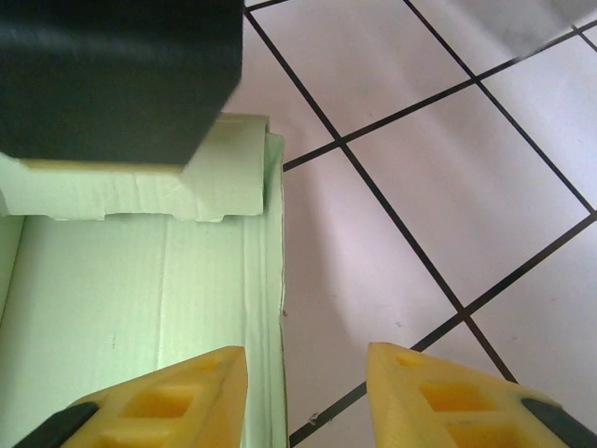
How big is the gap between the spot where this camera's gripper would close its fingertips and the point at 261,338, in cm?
5.7

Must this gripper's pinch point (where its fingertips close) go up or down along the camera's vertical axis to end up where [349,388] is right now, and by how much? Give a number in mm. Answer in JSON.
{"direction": "down", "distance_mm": 29}

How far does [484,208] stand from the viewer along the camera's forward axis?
0.185 meters

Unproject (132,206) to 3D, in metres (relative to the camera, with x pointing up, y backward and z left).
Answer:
(0.008, -0.141, 0.063)

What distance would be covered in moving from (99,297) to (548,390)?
190 mm

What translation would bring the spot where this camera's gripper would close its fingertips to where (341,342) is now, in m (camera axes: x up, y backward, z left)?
(-0.012, -0.058, -0.016)

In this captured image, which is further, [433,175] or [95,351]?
[433,175]

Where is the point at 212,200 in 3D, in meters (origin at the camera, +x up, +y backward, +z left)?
(0.011, -0.142, 0.033)

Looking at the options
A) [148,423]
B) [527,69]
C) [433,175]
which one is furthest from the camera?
[527,69]

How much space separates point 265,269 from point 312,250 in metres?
0.022

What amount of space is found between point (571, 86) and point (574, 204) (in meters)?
0.086

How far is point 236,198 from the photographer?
142 mm

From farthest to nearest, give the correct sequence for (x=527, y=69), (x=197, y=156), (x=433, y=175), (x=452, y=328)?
(x=527, y=69) → (x=433, y=175) → (x=452, y=328) → (x=197, y=156)

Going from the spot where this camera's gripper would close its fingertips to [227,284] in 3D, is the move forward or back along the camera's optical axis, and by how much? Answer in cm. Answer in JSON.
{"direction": "forward", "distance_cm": 5.9}

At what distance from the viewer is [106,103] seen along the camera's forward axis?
0.203ft

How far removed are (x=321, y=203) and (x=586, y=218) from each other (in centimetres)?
14.3

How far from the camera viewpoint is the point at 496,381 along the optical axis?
0.069 m

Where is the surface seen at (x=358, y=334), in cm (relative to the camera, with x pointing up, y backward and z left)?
(-4.4, -15.3, -2.5)

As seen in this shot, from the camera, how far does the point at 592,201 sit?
197 millimetres

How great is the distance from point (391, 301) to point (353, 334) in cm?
2.3

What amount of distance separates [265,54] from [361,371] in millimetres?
167

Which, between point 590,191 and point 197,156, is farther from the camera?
point 590,191

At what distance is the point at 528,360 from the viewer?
0.160 meters

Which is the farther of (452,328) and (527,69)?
(527,69)

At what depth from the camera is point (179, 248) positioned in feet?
0.508

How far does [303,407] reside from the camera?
5.51 inches

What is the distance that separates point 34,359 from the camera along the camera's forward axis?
0.432 feet
